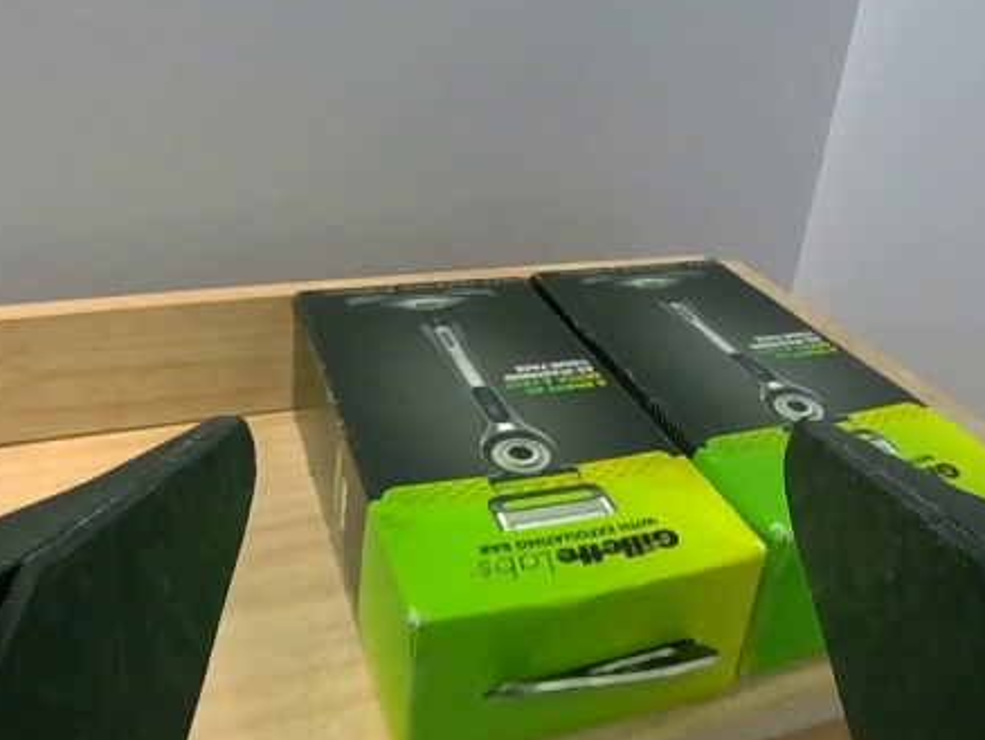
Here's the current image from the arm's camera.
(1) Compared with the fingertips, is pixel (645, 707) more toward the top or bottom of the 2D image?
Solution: Bottom.
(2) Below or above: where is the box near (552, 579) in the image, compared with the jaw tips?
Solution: Below.
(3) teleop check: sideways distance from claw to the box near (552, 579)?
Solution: 1.1 cm right.
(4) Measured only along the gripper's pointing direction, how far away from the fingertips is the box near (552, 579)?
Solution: About 0.9 cm.
